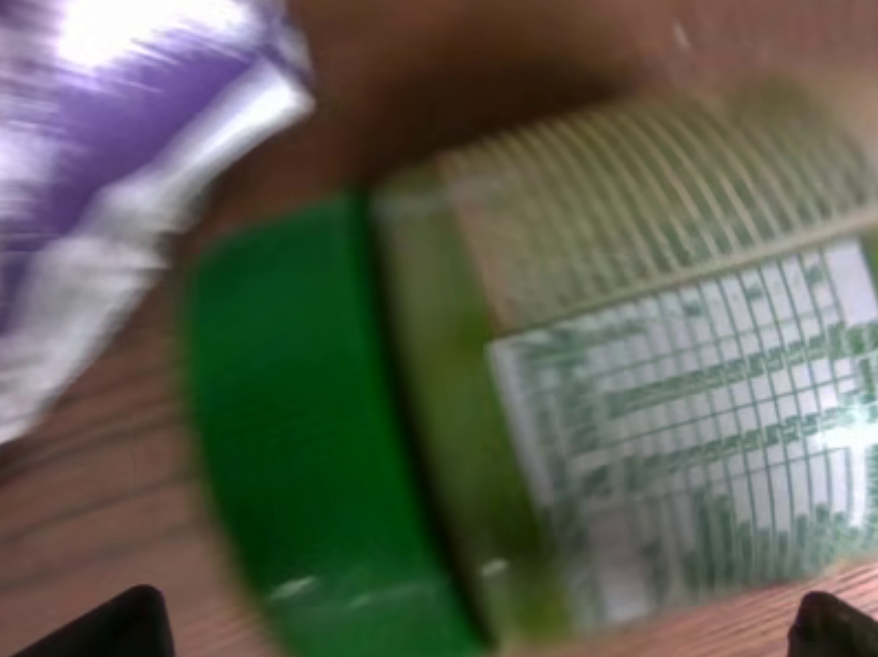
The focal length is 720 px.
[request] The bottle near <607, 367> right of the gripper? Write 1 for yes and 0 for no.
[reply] 1
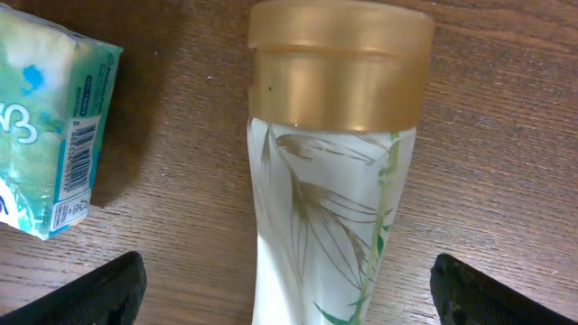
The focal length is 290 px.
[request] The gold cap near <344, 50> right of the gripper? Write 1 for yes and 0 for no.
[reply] 1
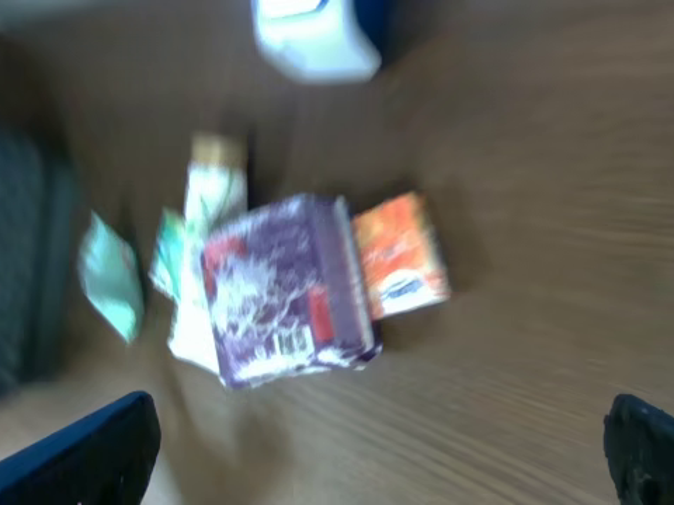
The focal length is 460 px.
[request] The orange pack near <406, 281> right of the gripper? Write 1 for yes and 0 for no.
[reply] 1
